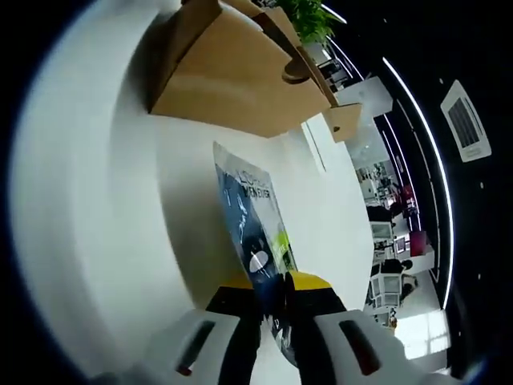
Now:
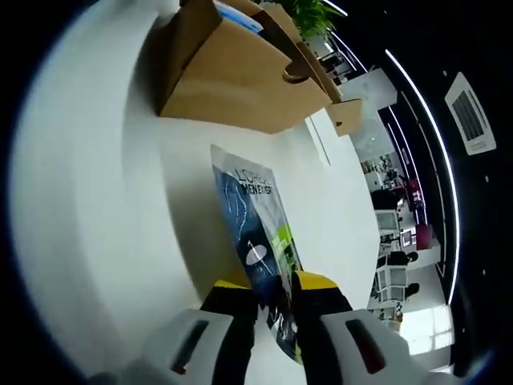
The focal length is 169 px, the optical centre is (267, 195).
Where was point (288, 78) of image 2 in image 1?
[287, 78]
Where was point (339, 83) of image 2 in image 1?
[335, 90]
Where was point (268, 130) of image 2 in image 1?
[265, 133]
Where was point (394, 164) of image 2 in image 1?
[388, 172]
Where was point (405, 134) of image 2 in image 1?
[399, 141]
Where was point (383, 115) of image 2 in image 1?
[378, 123]
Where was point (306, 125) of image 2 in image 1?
[302, 130]
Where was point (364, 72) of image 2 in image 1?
[360, 80]
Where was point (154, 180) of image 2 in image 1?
[144, 180]
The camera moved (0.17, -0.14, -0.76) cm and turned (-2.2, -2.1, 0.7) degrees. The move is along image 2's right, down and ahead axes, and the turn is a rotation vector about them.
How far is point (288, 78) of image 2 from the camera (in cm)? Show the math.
In image 1: (287, 78)
Lens distortion: too large to triangulate
Depth ≈ 11.5 cm
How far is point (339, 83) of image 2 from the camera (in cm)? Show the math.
In image 1: (335, 90)
Lens distortion: too large to triangulate
Depth ≈ 406.3 cm
